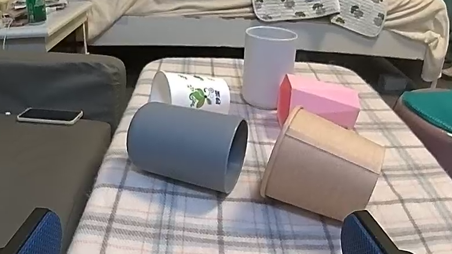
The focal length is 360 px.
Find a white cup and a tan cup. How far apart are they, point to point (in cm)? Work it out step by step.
White cup: at (269, 49), depth ~ 44.6 cm
Tan cup: at (324, 170), depth ~ 26.4 cm
Difference in the image plane ~ 12.5 cm
Depth difference = 44.6 - 26.4 = 18.2 cm
Total distance = sqrt(difference in the image plane**2 + depth difference**2) = sqrt(12.5**2 + 18.2**2) = 22.1 cm
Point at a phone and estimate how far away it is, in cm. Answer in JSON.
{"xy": [34, 115], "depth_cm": 84.3}
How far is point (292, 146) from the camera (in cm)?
27.4
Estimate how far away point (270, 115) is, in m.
0.473
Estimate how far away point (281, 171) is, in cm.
27.7
